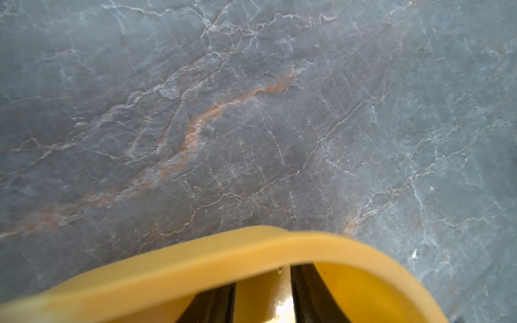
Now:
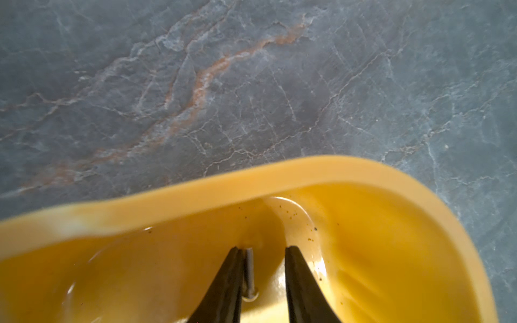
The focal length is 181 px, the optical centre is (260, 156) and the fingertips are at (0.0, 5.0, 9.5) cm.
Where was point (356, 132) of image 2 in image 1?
[344, 175]
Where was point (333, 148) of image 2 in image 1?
[320, 190]
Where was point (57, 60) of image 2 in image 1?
[56, 108]
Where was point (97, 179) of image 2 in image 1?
[83, 223]
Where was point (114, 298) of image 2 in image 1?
out of view
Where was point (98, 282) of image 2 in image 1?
out of view
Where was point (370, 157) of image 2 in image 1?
[357, 200]
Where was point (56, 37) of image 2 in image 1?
[58, 86]
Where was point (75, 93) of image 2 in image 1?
[70, 138]
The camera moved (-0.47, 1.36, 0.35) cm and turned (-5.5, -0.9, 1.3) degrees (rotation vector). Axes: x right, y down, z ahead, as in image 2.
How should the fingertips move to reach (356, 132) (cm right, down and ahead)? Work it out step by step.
Match in image 1: (344, 175)
Lens distortion: small, but non-square pixels can throw off triangulation
Estimated depth ≈ 11.8 cm
Right of the camera = (x - centre x) · depth / focal length = (356 - 260) · 11.8 / 181 = 6.3 cm
Down from the camera = (y - centre y) · depth / focal length = (132 - 156) · 11.8 / 181 = -1.6 cm
From the fingertips = (right, down, depth) - fingertips = (6.3, -1.6, 11.8) - (0.0, 5.0, 9.5) = (6.3, -6.6, 2.3) cm
Between the fingers? no
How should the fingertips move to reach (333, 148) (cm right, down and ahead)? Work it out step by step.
Match in image 1: (320, 190)
Lens distortion: small, but non-square pixels can throw off triangulation
Estimated depth ≈ 11.4 cm
Right of the camera = (x - centre x) · depth / focal length = (333 - 260) · 11.4 / 181 = 4.6 cm
Down from the camera = (y - centre y) · depth / focal length = (148 - 156) · 11.4 / 181 = -0.5 cm
From the fingertips = (right, down, depth) - fingertips = (4.6, -0.5, 11.4) - (0.0, 5.0, 9.5) = (4.6, -5.5, 1.9) cm
Between the fingers? no
